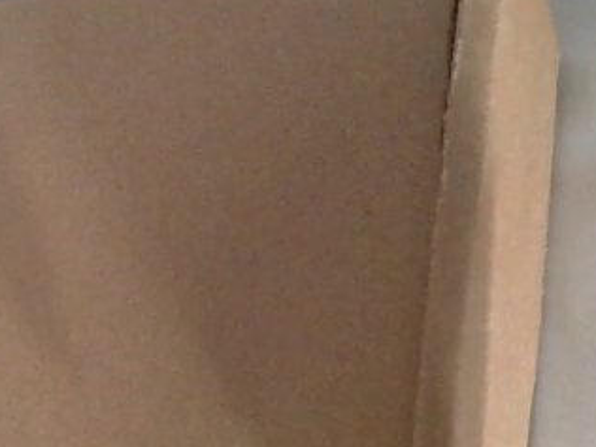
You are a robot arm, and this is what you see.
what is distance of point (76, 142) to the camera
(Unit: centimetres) 11.7 centimetres.
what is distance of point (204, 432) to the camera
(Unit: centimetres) 10.1 centimetres.
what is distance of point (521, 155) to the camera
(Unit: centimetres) 10.7 centimetres.
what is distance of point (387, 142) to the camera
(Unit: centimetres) 9.6 centimetres.
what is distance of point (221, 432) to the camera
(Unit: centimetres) 9.9 centimetres.
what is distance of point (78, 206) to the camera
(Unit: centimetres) 11.5 centimetres.
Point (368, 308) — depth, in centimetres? 9.4 centimetres.
